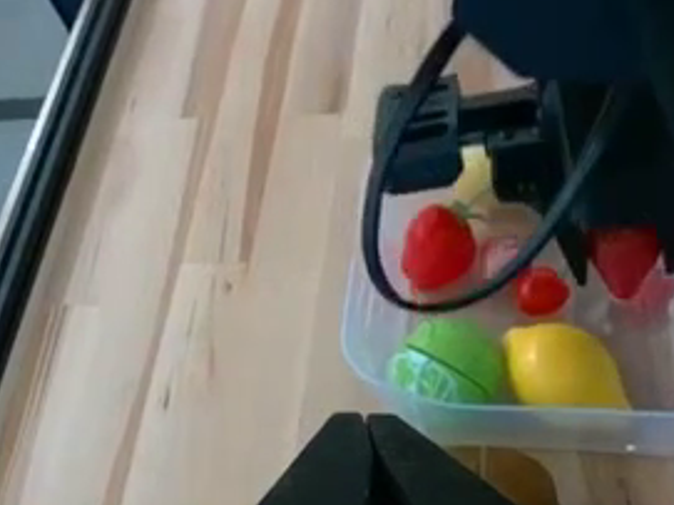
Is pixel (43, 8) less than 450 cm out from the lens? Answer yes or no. yes
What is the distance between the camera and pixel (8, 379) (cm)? approx. 44.8 cm
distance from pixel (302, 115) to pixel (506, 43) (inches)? approx. 12.1 in
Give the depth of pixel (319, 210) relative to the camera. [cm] approx. 47.1 cm
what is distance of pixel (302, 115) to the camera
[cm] approx. 51.7 cm
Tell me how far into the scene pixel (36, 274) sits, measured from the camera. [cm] approx. 48.7 cm
